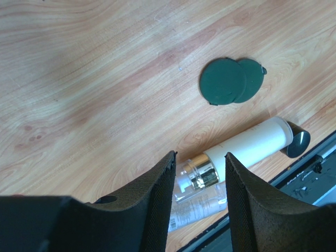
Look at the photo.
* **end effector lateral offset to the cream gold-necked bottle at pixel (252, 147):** Right 6.3cm.
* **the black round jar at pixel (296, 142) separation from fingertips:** 21.5cm.
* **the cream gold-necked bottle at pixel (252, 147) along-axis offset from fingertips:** 7.9cm.
